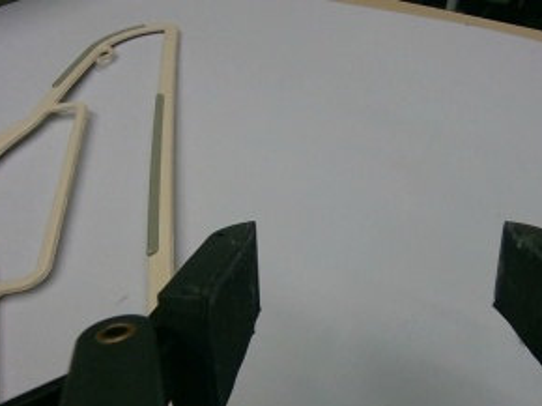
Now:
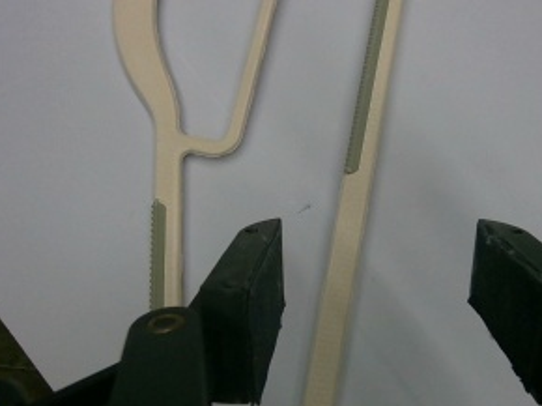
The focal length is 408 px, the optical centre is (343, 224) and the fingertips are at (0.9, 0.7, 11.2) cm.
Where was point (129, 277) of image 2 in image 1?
out of view
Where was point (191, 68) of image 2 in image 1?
[0, 236]
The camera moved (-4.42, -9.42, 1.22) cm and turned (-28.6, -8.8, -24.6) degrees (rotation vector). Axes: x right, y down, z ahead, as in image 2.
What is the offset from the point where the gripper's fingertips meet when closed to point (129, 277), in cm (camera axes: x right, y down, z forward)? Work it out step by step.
Same point in image 1: out of view, so can't triangulate
Depth ≈ 16.4 cm
Right of the camera = (x - centre x) × depth / focal length = (129 - 343) × 16.4 / 408 = -8.6 cm
Down from the camera = (y - centre y) × depth / focal length = (277 - 224) × 16.4 / 408 = 2.1 cm
Offset = (right, down, depth) - fingertips = (-8.6, 2.1, 16.4) - (0.9, 0.7, 11.2) = (-9.5, 1.4, 5.2) cm
Would closing now pinch that exact spot? no
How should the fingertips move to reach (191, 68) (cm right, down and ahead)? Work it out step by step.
Same point in image 1: (0, 236)
Lens distortion: small
With the camera's turn undone = (0, 236) rotated by (28.6, 8.8, 24.6) degrees = (111, -120)
Disparity in y = -120 - 68 = -188 px
Pixels from centre = -120 - 224 = -344 px
Depth = (focal length × move down - pixels from centre × move ahead) / disparity = (408 × (-9.42) - (-344) × 1.22) / (-188) = (-3843.36 - (-419.68)) / (-188) = -3423.68 / (-188) = 18.2 cm
Right of the camera = (x - centre x) × depth / focal length = (191 - 343) × 18.2 / 408 = -6.8 cm
Down from the camera = (y - centre y) × depth / focal length = (68 - 224) × 18.2 / 408 = -7.0 cm
Offset = (right, down, depth) - fingertips = (-6.8, -7.0, 18.2) - (0.9, 0.7, 11.2) = (-7.7, -7.7, 7.0) cm
Would closing now pinch that exact spot? no
